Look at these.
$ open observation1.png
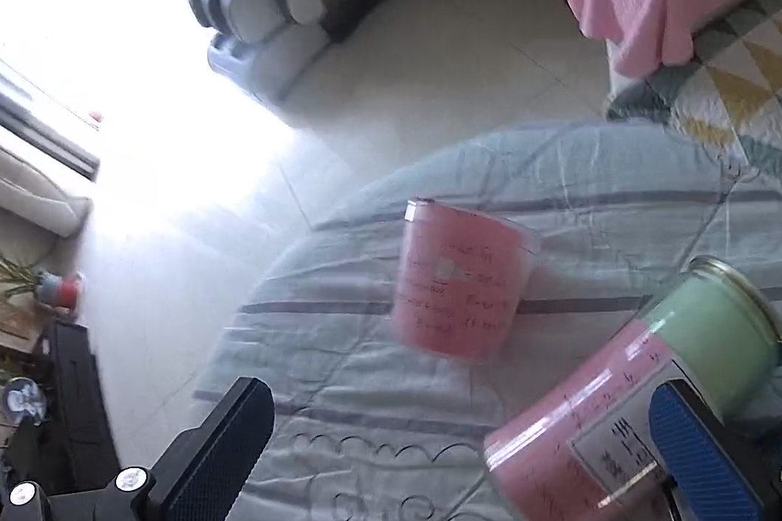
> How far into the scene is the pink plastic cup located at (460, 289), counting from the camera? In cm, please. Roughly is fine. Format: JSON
{"result_cm": 20}
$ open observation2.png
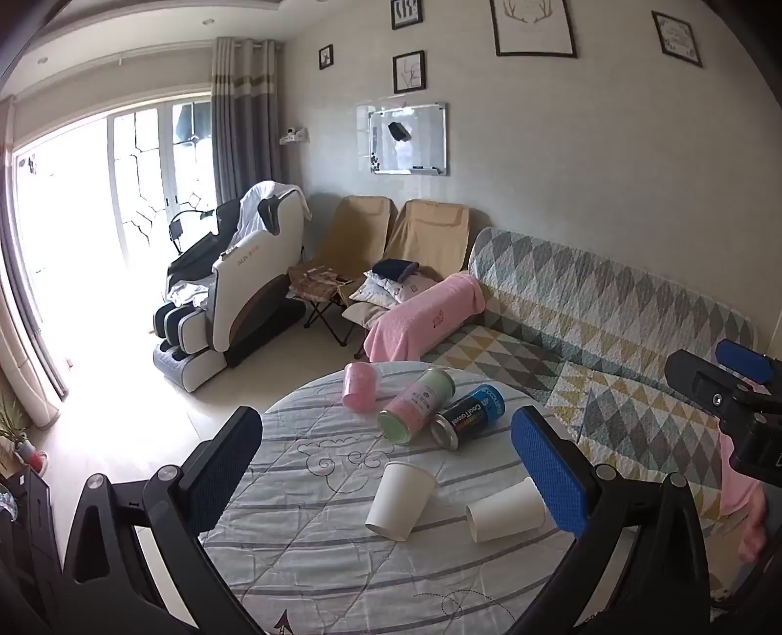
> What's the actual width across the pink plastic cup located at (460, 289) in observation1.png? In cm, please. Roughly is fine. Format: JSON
{"result_cm": 6}
